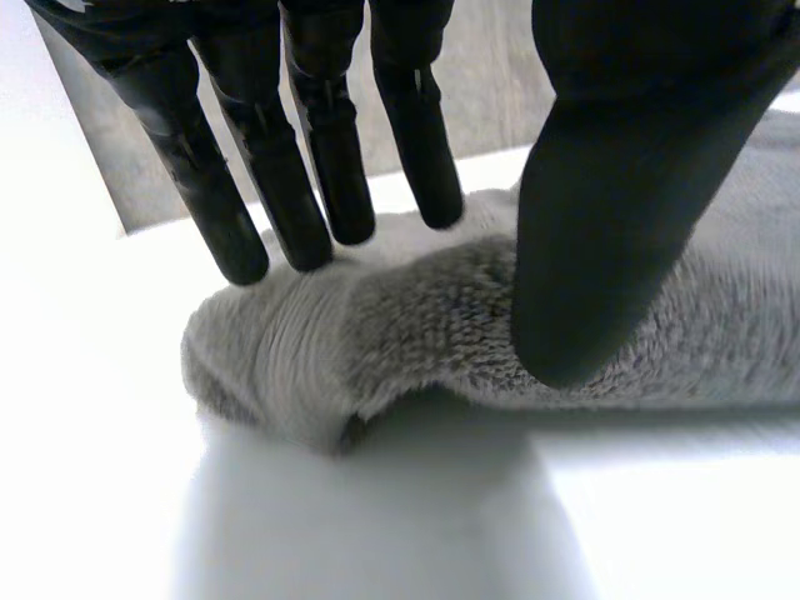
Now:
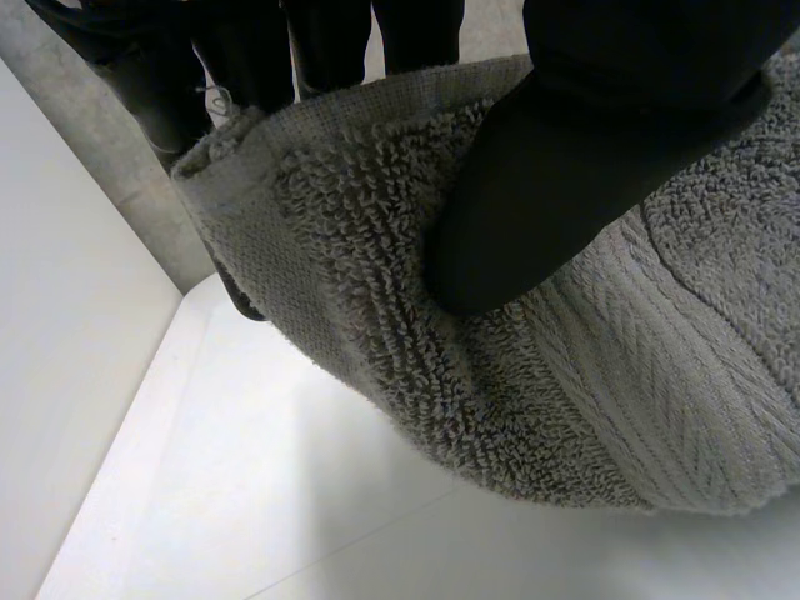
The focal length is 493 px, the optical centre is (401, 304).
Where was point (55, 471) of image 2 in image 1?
out of view
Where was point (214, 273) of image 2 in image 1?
[163, 223]
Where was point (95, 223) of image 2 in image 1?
[54, 139]
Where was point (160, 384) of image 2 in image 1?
[52, 298]
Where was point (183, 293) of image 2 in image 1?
[126, 230]
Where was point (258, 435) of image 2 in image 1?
[88, 350]
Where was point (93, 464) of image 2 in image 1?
out of view
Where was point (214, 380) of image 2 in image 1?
[93, 303]
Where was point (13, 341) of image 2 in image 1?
out of view
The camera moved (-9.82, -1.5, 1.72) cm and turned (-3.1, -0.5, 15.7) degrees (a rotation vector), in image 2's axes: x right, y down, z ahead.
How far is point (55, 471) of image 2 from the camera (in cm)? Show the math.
Match in image 1: out of view, so can't triangulate
Depth by eye ≈ 32.9 cm
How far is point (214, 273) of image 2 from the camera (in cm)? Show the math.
Match in image 1: (163, 223)
Lens distortion: small
Corrected for the turn = (163, 223) rotated by (3.1, 0.5, -15.7) degrees = (150, 263)
Parallax in x = 150 - 214 = -64 px
Pixels from centre = 150 - 401 = -251 px
Depth = (focal length × move right - pixels from centre × move ahead) / parallax = (493 × (-9.82) - (-251) × 1.72) / (-64) = (-4841.26 - (-431.72)) / (-64) = -4409.54 / (-64) = 68.9 cm
